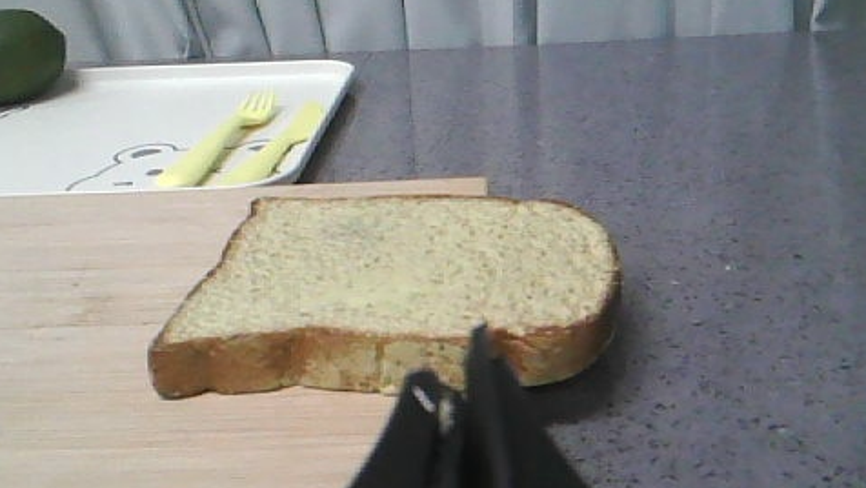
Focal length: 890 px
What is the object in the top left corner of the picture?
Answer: A rounded dark green object, perhaps an avocado
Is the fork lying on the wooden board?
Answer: No, the fork is on the white tray.
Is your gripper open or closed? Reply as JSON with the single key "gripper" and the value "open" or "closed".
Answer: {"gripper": "closed"}
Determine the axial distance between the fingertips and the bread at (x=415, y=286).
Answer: 16.3 centimeters
